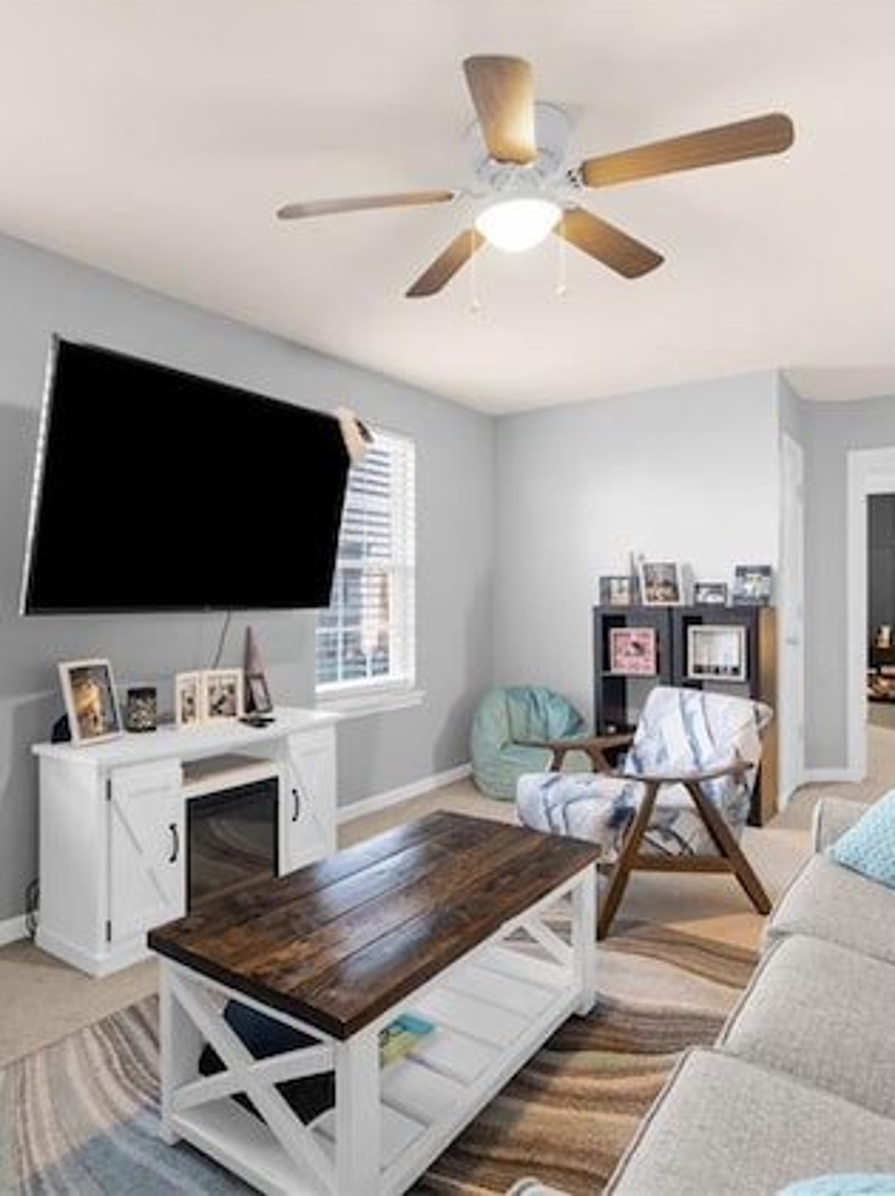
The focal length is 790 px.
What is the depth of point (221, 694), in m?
3.312
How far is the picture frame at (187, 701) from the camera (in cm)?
318.0
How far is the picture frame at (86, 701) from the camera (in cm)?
283.4
